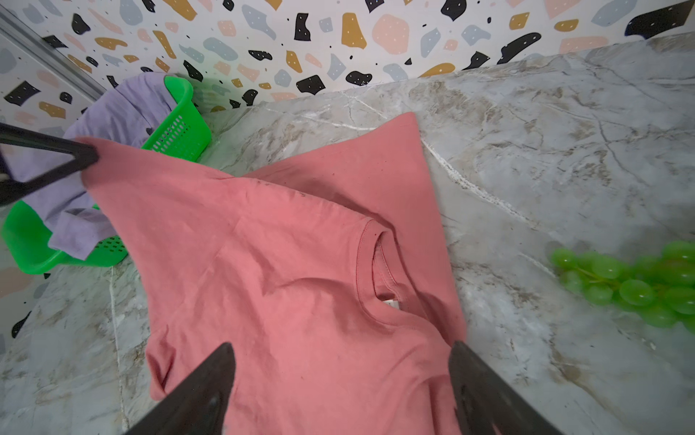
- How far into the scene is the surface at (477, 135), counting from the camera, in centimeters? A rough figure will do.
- approx. 32 centimeters
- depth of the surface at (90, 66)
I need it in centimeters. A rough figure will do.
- approx. 54 centimeters
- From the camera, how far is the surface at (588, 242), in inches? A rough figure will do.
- approx. 9 inches
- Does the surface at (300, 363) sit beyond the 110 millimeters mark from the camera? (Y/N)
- Y
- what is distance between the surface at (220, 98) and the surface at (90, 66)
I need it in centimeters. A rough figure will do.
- approx. 29 centimeters
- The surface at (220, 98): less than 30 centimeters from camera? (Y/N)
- N
